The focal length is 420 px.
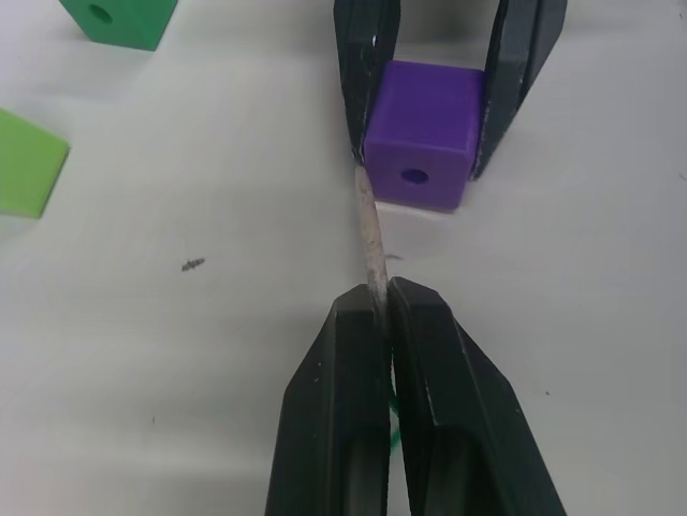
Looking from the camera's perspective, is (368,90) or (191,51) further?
(191,51)

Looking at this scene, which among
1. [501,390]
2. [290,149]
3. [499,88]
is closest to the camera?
[501,390]

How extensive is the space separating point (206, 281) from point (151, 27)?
105 millimetres

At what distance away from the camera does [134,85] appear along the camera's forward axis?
169 mm

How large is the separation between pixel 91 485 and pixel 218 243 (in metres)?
0.079

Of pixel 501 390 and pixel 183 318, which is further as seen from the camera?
pixel 183 318

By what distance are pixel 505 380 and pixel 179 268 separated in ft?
0.357

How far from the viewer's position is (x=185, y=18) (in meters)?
0.179

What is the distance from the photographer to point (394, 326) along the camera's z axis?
3.35 inches

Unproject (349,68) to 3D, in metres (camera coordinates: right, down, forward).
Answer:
(0.002, -0.051, 0.117)

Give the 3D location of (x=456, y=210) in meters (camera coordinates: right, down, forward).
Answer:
(0.037, -0.014, 0.137)

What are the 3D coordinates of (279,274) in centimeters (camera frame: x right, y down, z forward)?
(-2.0, 0.6, 13.4)

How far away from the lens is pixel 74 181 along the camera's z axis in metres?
0.157

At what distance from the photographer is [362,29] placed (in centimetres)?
11.3

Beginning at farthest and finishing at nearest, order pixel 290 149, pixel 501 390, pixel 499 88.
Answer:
1. pixel 290 149
2. pixel 499 88
3. pixel 501 390

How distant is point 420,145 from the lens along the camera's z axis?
0.361 feet

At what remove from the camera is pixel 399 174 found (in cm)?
12.2

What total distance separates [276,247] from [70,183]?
0.280ft

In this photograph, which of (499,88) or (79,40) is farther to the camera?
(79,40)

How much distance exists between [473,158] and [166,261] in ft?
0.331

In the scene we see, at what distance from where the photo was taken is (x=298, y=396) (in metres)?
0.065

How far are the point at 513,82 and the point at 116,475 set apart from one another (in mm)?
152

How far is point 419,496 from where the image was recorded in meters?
0.065
